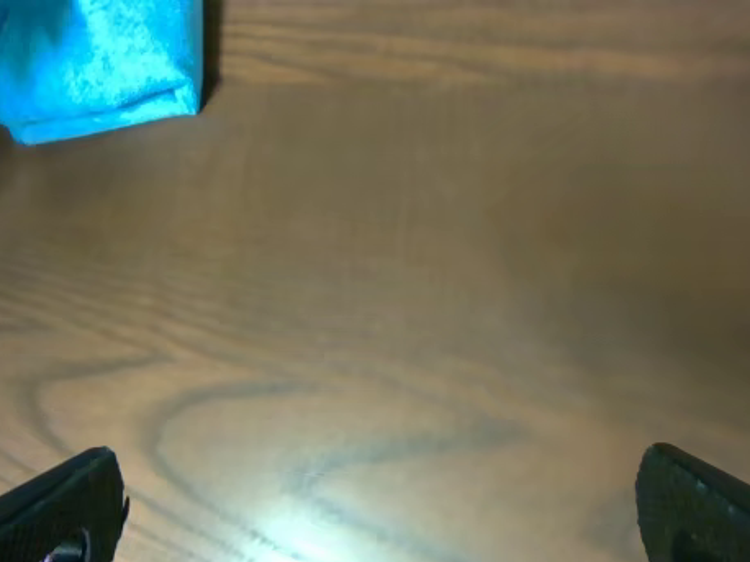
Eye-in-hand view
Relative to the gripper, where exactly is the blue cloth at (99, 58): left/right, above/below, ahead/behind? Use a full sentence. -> Seen from the gripper's frame, the fingertips reach the blue cloth by moving 173mm left, 68mm up and 289mm forward.
